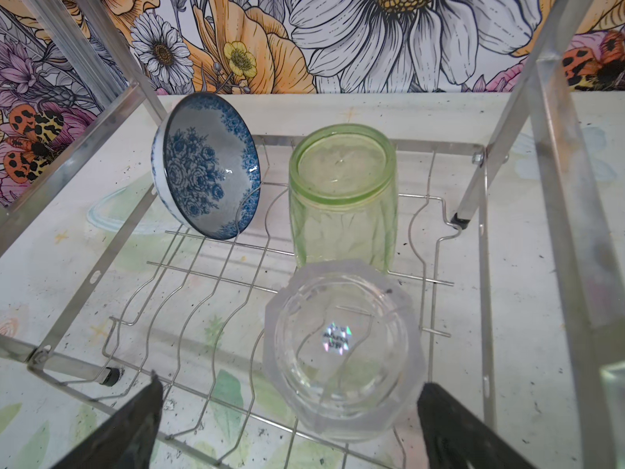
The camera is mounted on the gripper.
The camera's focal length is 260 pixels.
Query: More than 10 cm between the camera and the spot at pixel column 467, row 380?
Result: yes
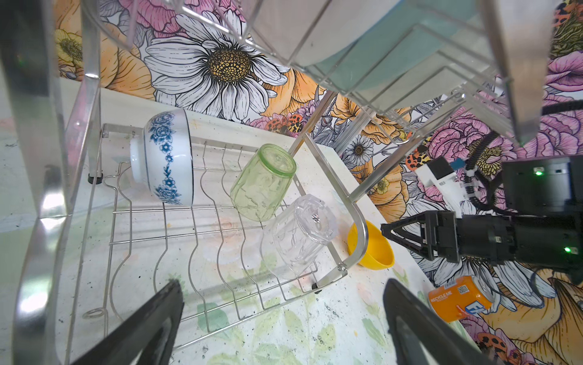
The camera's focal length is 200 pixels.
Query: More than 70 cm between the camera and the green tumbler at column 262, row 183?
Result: no
